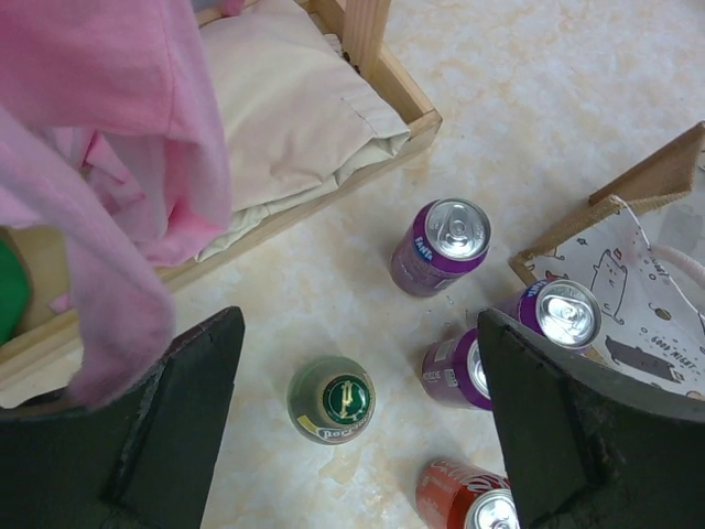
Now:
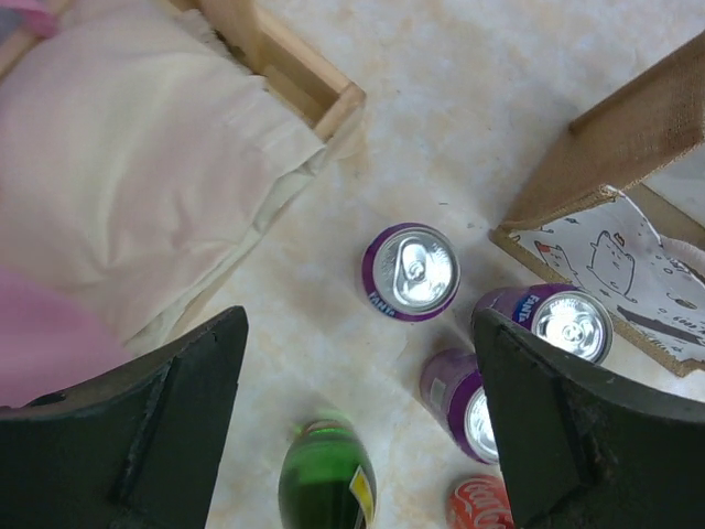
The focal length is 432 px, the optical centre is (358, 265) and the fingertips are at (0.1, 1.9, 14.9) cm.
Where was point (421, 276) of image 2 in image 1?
[461, 233]
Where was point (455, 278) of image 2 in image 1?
[485, 244]
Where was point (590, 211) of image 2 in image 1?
[598, 225]
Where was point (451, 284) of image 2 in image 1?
[481, 247]
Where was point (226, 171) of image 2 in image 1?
[334, 125]
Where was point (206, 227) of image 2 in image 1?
[306, 158]
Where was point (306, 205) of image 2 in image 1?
[370, 192]
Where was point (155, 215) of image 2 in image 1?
[267, 144]
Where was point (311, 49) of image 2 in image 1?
[412, 80]
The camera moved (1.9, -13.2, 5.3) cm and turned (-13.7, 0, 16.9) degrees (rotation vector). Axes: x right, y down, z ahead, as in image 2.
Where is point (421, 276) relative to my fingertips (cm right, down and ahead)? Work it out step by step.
In image 1: (461, 233)
Lens distortion: small
Without the rotation = (461, 233) rotated by (13.7, 0, -16.9) degrees = (437, 96)
Disparity in y = 96 - 276 = -180 px
Pixels from centre = 96 - 265 = -169 px
Depth = (focal length * move down - pixels from centre * move ahead) / disparity = (432 * (-13.2) - (-169) * 5.3) / (-180) = (-5702.4 - (-895.7)) / (-180) = -4806.7 / (-180) = 26.7 cm
Right of the camera = (x - centre x) * depth / focal length = (421 - 358) * 26.7 / 432 = 3.9 cm
Down from the camera = (y - centre y) * depth / focal length = (276 - 265) * 26.7 / 432 = 0.7 cm
From the fingertips = (right, down, depth) - fingertips = (3.9, 0.7, 26.7) - (0.1, 1.9, 14.9) = (3.8, -1.2, 11.8) cm
Between the fingers? no
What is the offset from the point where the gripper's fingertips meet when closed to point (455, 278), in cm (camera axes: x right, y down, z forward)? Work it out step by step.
In image 1: (485, 244)
Lens distortion: small
Without the rotation = (485, 244) rotated by (13.7, 0, -16.9) degrees = (464, 100)
Disparity in y = 100 - 278 = -178 px
Pixels from centre = 100 - 265 = -165 px
Depth = (focal length * move down - pixels from centre * move ahead) / disparity = (432 * (-13.2) - (-165) * 5.3) / (-178) = (-5702.4 - (-874.5)) / (-178) = -4827.9 / (-178) = 27.1 cm
Right of the camera = (x - centre x) * depth / focal length = (455 - 358) * 27.1 / 432 = 6.1 cm
Down from the camera = (y - centre y) * depth / focal length = (278 - 265) * 27.1 / 432 = 0.8 cm
From the fingertips = (right, down, depth) - fingertips = (6.1, 0.8, 27.1) - (0.1, 1.9, 14.9) = (6.0, -1.1, 12.2) cm
Between the fingers? no
